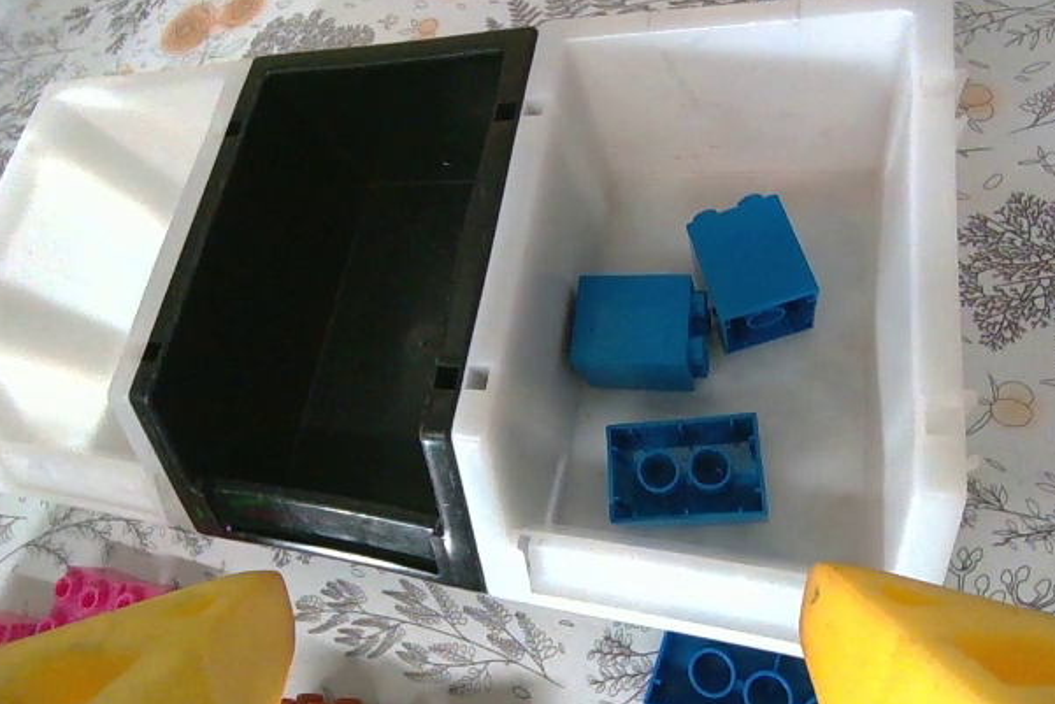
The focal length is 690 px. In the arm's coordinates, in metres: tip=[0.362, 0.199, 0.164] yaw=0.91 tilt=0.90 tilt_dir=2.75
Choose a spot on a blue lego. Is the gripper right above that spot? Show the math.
Blue lego: at (729, 694)
Spot straight below the gripper: (675, 624)
Gap right in the picture ≈ 0.012 m
Gap up in the picture ≈ -0.019 m
Picture right, in the arm's axes = (cos(yaw), sin(yaw)) = (cos(0.91), sin(0.91)) = (0.614, 0.790)
Picture up, in the arm's axes = (-sin(yaw), cos(yaw)) = (-0.790, 0.614)
Move = gap right × picture right + gap up × picture up = 0.012 × (0.614, 0.790) + (-0.019) × (-0.790, 0.614) = (0.022, -0.002) m
Target = tip + move = (0.362, 0.199) + (0.022, -0.002) = (0.384, 0.197) m
Distance to move = √(0.022² + (-0.002)²) = 0.022 m
Lined up (within 0.02 m)? 0.022 ≥ 0.02, so no
